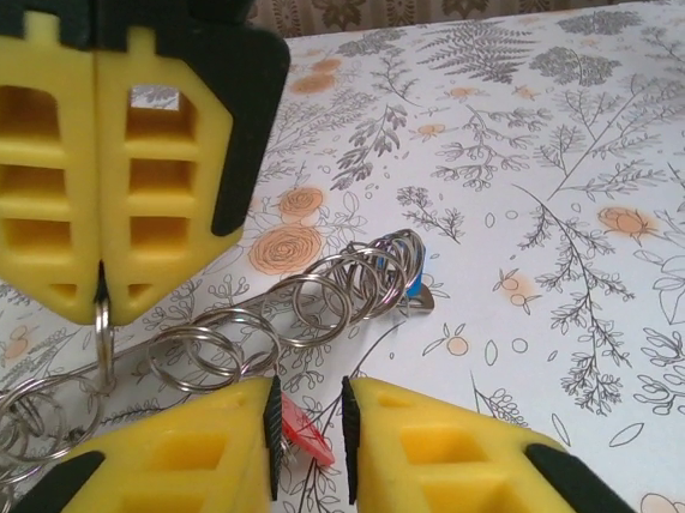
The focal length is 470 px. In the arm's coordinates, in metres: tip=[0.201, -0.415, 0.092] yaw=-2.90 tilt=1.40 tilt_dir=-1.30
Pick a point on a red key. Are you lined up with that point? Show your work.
Red key: pixel (313, 445)
Going straight down, the gripper lands at: (314, 398)
Offset right in the image ≈ -0.012 m
Offset up in the image ≈ 0.025 m, after correcting for the viewing angle (in raw pixels, the point is below the landing spot)
Image right, in the arm's axes = (cos(yaw), sin(yaw)) = (cos(-2.90), sin(-2.90)) = (-0.971, -0.239)
Image up, in the arm's axes = (-sin(yaw), cos(yaw)) = (0.239, -0.971)
Move = offset right × image right + offset up × image up = -0.012 × (-0.971, -0.239) + 0.025 × (0.239, -0.971) = (0.018, -0.021) m
New position = tip + move = (0.201, -0.415) + (0.018, -0.021) = (0.219, -0.436) m
Distance to move = √(0.018² + (-0.021)²) = 0.028 m
Lined up (within 0.02 m)? 0.028 ≥ 0.02, so no
